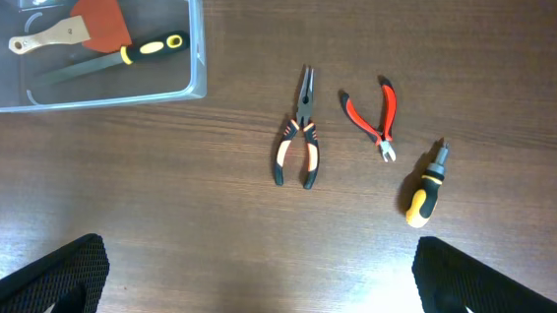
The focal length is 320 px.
I'm aiming for the pliers at (303, 122): left or right from here? My answer: right.
What's the approach distance from the fingertips to the pliers at (303, 122)? Answer in cm. That'd be 33.7 cm.
